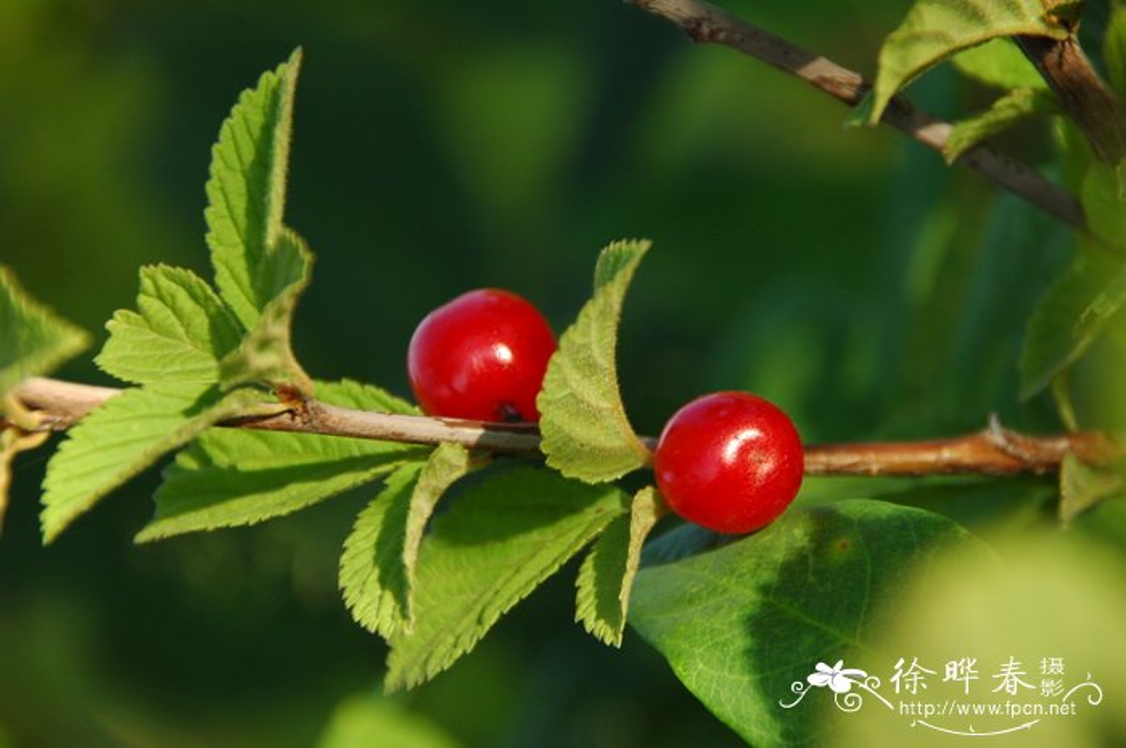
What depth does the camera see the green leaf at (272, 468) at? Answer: 16.3 cm.
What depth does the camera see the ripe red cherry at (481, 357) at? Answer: 16.5 cm.
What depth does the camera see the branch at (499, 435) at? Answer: 15.9 cm.
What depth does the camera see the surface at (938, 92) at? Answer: 21.9 cm.
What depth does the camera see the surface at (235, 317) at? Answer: 15.7 cm.
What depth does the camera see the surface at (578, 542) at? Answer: 16.1 cm.
